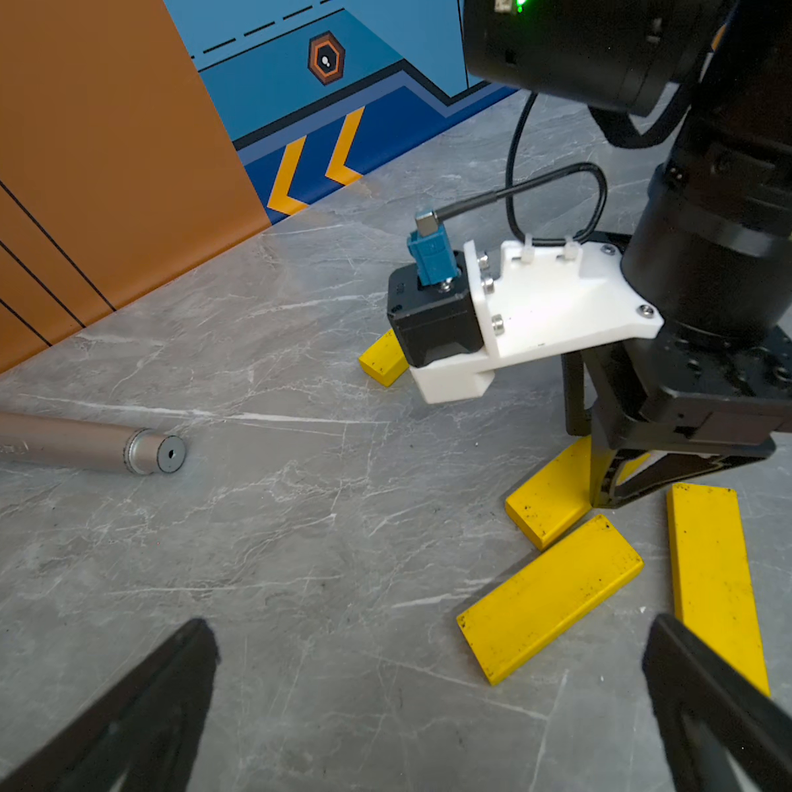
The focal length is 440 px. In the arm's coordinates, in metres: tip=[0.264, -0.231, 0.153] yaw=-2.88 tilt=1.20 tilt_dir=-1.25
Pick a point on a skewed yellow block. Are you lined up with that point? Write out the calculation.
Skewed yellow block: at (549, 501)
Spot straight below the gripper: (485, 728)
Error right in the image ≈ 0.044 m
Error up in the image ≈ 0.091 m
Image right, in the arm's axes = (cos(yaw), sin(yaw)) = (cos(-2.88), sin(-2.88)) = (-0.966, -0.259)
Image up, in the arm's axes = (-sin(yaw), cos(yaw)) = (0.259, -0.966)
Move = error right · image right + error up · image up = 0.044 · (-0.966, -0.259) + 0.091 · (0.259, -0.966) = (-0.019, -0.099) m
New position = tip + move = (0.264, -0.231) + (-0.019, -0.099) = (0.245, -0.330) m
Distance to move = √((-0.019)² + (-0.099)²) = 0.101 m
Lined up (within 0.02 m)? 0.101 ≥ 0.02, so no
